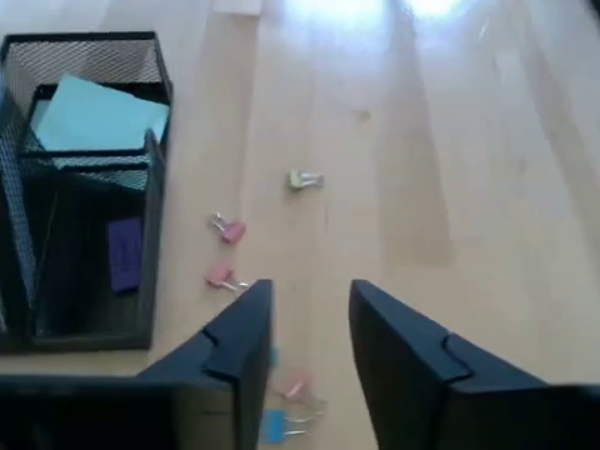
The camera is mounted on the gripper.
Query: Depth to the spot at pixel <14, 306>, please. [inches] Round it.
Result: ~8 inches
Query: whats closer to the camera the spot at pixel <388, 256> or the organizer @ <56, 214>
Result: The organizer @ <56, 214>
Query: Tell me the distance from the viewpoint to the spot at pixel <236, 248>. [inches] Round it.
Result: ~10 inches
Query: Give me the depth of the spot at pixel <34, 299>. [inches] Round it.
Result: ~8 inches
Query: What is the depth value of the spot at pixel <510, 188>, in inches? Round it.
Result: ~12 inches
Query: Is the spot at pixel <194, 75> out past 19 inches from the camera? Return a boolean.
Result: False
